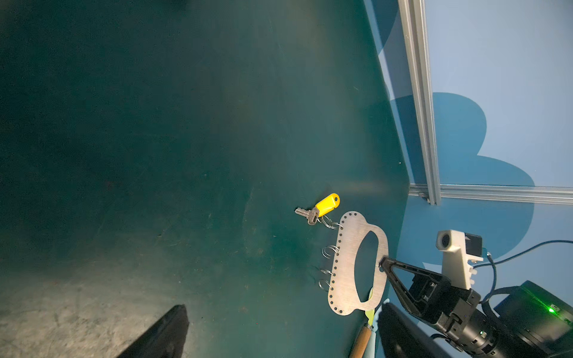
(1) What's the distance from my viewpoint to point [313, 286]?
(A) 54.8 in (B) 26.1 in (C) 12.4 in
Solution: C
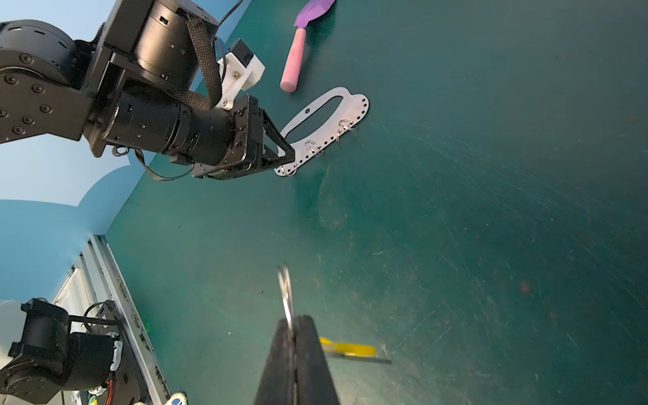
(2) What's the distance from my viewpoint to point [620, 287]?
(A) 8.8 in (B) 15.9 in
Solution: A
